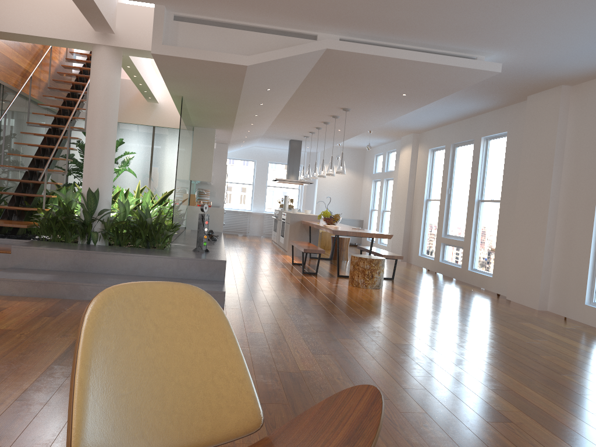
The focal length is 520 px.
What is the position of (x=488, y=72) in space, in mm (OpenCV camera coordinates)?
(1938, -1536, 5248)

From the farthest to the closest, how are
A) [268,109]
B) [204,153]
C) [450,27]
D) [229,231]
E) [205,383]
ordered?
1. [229,231]
2. [204,153]
3. [268,109]
4. [450,27]
5. [205,383]

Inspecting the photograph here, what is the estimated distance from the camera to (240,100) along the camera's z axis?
6.60 metres

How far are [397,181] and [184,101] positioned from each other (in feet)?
20.8

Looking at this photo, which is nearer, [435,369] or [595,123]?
[435,369]

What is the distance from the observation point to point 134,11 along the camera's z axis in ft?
18.7

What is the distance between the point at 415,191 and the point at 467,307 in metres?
5.03

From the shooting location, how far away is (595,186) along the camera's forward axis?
5.62m

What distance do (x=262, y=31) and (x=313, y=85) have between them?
1625mm

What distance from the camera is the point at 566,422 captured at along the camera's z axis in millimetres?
2722

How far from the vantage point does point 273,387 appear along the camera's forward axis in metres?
2.85

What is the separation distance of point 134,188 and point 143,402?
9056 mm

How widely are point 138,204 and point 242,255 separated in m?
3.17

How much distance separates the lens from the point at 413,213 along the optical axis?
10.8m

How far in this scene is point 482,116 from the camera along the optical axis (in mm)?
8207

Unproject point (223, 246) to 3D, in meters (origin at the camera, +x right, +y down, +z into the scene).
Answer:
(-0.99, 0.31, 6.88)

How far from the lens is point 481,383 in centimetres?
326

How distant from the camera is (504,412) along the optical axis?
9.17 ft

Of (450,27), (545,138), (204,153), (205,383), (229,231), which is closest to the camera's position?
(205,383)

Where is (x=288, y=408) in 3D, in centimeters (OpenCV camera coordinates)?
(-5, 93, 258)

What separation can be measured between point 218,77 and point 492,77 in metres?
3.19

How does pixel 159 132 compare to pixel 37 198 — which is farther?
pixel 159 132

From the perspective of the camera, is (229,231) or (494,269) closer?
(494,269)
